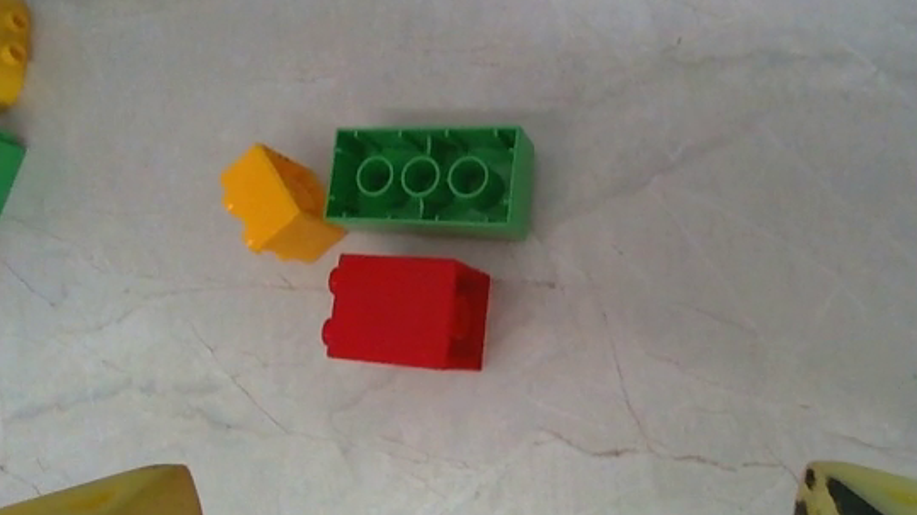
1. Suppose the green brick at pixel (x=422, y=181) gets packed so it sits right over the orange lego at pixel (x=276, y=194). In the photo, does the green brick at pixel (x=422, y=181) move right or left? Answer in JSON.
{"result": "left"}
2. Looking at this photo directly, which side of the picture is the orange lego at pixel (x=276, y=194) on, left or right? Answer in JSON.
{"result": "left"}
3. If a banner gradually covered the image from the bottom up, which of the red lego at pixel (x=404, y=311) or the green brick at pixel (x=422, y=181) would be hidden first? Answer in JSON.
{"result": "the red lego"}
